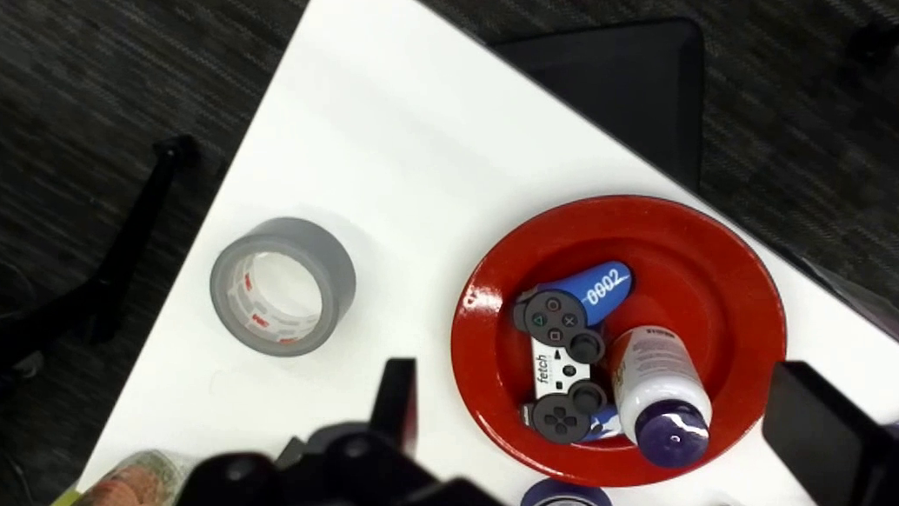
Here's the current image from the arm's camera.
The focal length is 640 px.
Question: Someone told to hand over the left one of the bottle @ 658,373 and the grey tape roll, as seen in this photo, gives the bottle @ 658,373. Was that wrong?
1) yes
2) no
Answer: 1

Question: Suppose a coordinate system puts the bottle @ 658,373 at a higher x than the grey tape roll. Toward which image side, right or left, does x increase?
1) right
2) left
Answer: 1

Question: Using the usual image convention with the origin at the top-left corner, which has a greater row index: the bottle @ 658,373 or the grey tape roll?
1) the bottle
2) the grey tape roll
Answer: 1

